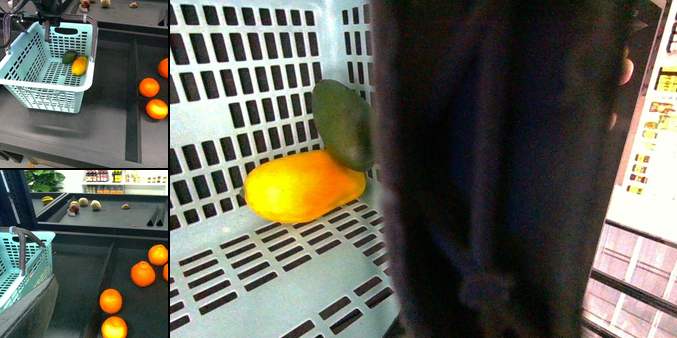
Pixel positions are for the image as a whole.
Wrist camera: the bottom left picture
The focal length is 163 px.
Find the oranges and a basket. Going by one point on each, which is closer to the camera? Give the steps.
Oranges: pixel (142, 273), depth ≈ 62.9 cm
Basket: pixel (1, 265), depth ≈ 72.2 cm
Comparison: 62.9 < 72.2
Closer: oranges
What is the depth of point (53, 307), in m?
0.09
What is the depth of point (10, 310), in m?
0.07
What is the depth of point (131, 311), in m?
0.56
